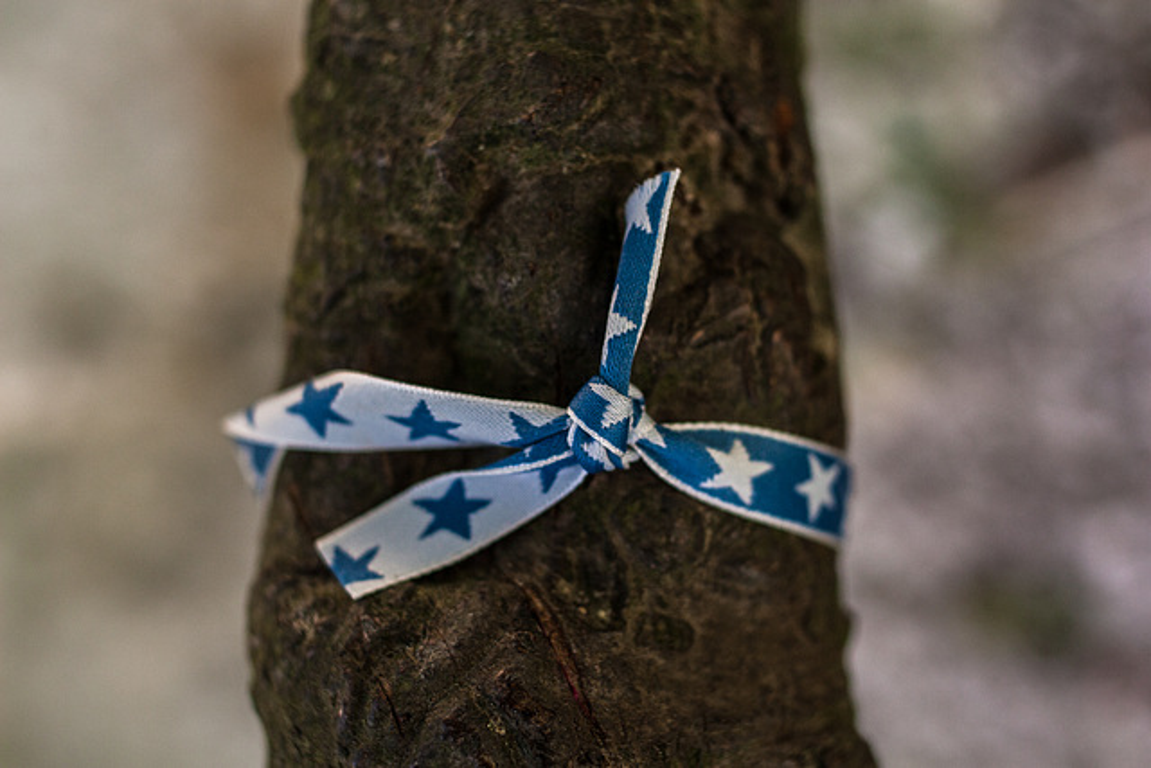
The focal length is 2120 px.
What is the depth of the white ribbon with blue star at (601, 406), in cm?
36.6
